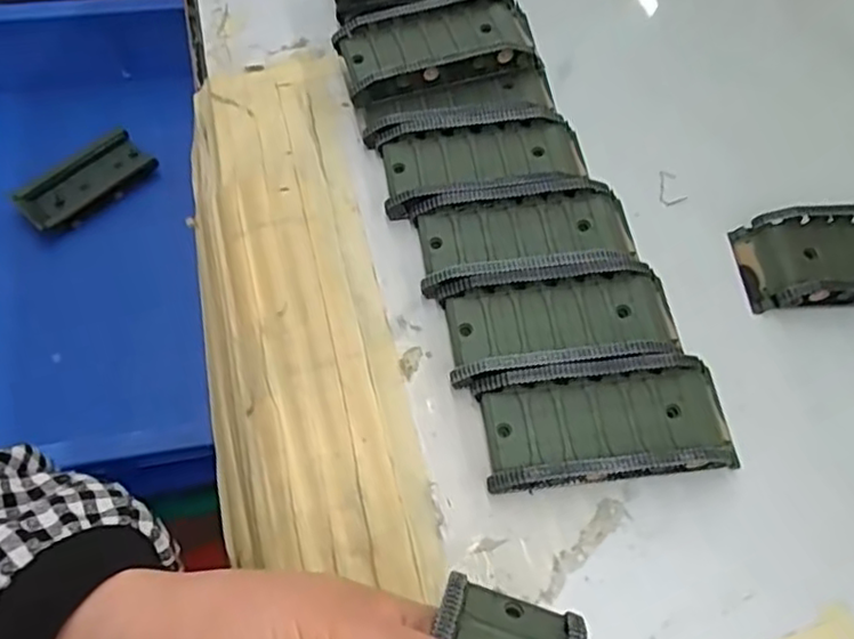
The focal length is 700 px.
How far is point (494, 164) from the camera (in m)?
0.318
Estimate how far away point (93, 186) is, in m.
0.514
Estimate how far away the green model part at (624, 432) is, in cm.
26.9
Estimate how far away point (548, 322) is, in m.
0.278
